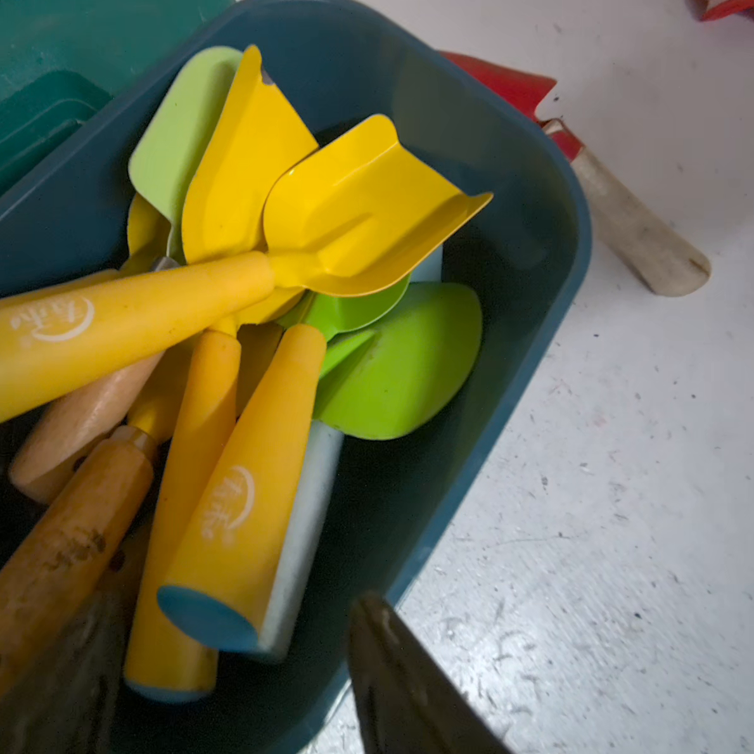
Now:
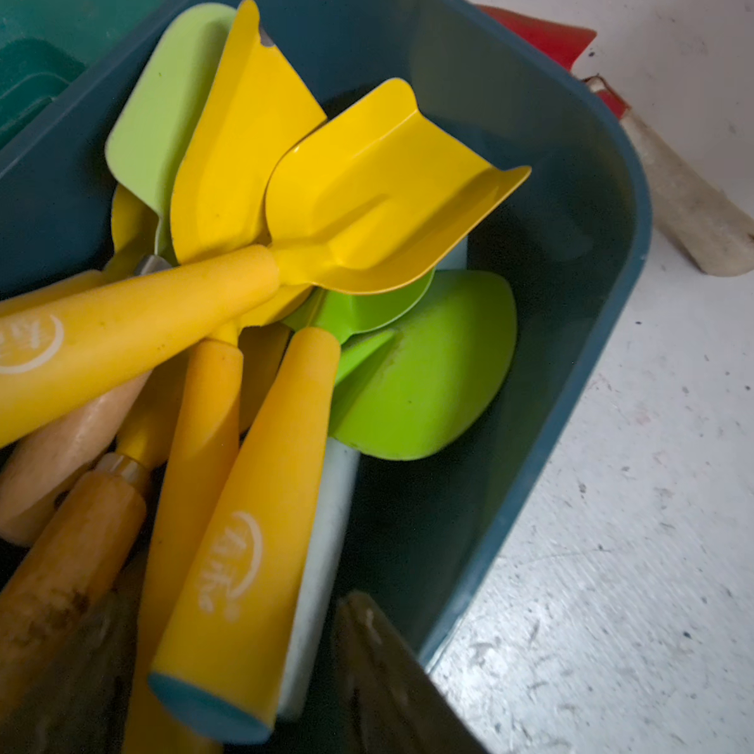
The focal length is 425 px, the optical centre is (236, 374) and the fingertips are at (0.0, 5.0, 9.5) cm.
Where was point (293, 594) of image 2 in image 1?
[279, 542]
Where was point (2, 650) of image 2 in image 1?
[35, 571]
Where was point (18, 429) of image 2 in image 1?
[54, 389]
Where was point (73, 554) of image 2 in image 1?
[93, 502]
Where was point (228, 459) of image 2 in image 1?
[226, 432]
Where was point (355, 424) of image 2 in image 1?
[338, 409]
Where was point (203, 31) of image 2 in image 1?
[213, 70]
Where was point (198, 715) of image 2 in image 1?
[198, 619]
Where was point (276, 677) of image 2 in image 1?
[263, 605]
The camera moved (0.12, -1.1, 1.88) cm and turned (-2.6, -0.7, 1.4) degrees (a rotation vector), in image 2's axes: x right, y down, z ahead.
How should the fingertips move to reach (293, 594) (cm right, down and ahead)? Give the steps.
In image 1: (279, 542)
Lens distortion: small
Corrected for the turn = (279, 542) rotated by (2.6, 0.7, -1.4) degrees = (287, 519)
Parallax in y = 519 - 594 = -75 px
Pixels from centre = 519 - 374 = 145 px
Depth = (focal length * move down - pixels from centre * move ahead) / parallax = (425 * (-1.1) - 145 * 1.88) / (-75) = (-467.5 - 272.6) / (-75) = -740.1 / (-75) = 9.9 cm
Right of the camera ≈ 1.3 cm
Down from the camera ≈ 4.8 cm
Offset = (right, down, depth) - fingertips = (1.3, 4.8, 9.9) - (0.0, 5.0, 9.5) = (1.3, -0.2, 0.4) cm
Would the fingertips close on that exact spot? yes
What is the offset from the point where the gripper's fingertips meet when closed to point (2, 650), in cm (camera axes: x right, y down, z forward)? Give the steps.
In image 1: (35, 571)
Lens distortion: small
Corrected for the turn = (35, 571) rotated by (2.6, 0.7, -1.4) degrees = (50, 552)
Parallax in y = 552 - 650 = -98 px
Pixels from centre = 552 - 374 = 178 px
Depth = (focal length * move down - pixels from centre * move ahead) / parallax = (425 * (-1.1) - 178 * 1.88) / (-98) = (-467.5 - 334.64) / (-98) = -802.14 / (-98) = 8.2 cm
Right of the camera ≈ -4.5 cm
Down from the camera ≈ 5.0 cm
Offset = (right, down, depth) - fingertips = (-4.5, 5.0, 8.2) - (0.0, 5.0, 9.5) = (-4.5, 0.0, -1.3) cm
Would the fingertips close on that exact spot? maybe
